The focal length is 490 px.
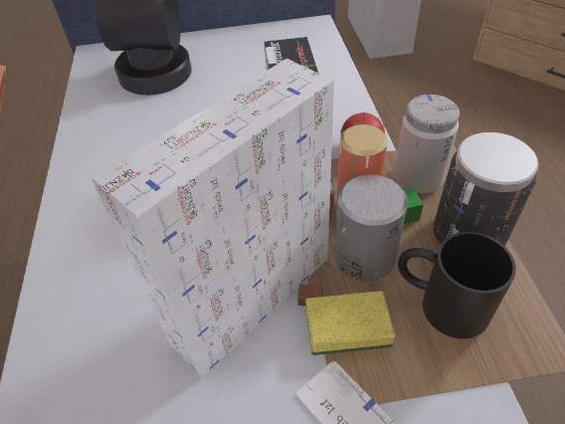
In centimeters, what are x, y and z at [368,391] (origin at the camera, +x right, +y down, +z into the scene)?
(8.7, 18.1, 49.5)

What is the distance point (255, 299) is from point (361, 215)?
140mm

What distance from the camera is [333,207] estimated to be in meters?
0.661

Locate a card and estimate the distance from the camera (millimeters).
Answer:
(344,408), 484 millimeters

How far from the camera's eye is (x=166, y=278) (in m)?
0.378

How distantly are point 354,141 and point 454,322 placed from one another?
22.0 cm

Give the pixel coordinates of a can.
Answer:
[369, 226]

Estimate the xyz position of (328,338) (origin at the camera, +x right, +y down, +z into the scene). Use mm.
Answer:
(48, 131, 507)

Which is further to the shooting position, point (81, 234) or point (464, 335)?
point (81, 234)

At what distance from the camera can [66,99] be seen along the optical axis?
0.861 metres

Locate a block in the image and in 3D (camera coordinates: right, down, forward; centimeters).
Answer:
(308, 293), at (3.0, 9.2, 55.5)

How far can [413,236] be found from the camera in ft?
2.040

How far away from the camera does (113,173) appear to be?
348 mm

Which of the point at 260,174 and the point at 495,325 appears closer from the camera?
the point at 260,174

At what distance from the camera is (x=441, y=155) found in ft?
2.013

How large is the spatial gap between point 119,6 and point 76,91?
7.59 inches

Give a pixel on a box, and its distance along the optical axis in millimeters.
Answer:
(229,209), 394 millimeters

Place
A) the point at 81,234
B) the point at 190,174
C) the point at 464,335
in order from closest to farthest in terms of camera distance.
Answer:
the point at 190,174 < the point at 464,335 < the point at 81,234

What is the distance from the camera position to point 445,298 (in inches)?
19.37

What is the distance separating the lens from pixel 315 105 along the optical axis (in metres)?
0.411

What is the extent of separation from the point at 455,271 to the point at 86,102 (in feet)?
2.186
